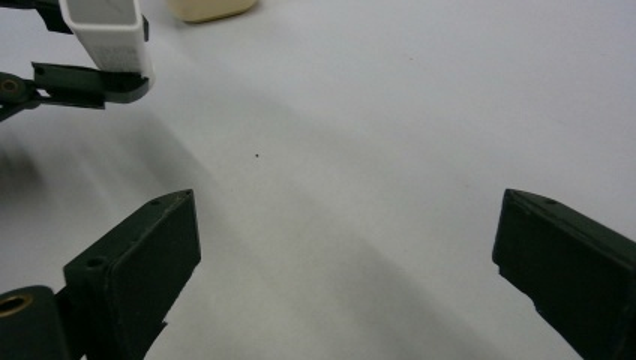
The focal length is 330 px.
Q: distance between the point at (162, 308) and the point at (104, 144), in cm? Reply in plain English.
The distance of the point at (162, 308) from the point at (104, 144) is about 17.8 centimeters.

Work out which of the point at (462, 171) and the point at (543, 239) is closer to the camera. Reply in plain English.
In the comparison between the point at (462, 171) and the point at (543, 239), the closer to the camera is the point at (543, 239).

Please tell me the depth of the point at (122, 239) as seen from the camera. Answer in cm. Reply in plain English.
From the viewpoint of this photo, the point at (122, 239) is 6.6 centimeters away.

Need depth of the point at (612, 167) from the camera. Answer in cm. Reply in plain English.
The point at (612, 167) has a depth from the camera of 17.1 centimeters.

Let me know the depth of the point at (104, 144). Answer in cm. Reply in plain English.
In this image, the depth of the point at (104, 144) is roughly 20.9 centimeters.

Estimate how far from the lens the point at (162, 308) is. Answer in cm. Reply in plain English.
Along the camera's viewing axis, the point at (162, 308) is 7.3 centimeters out.

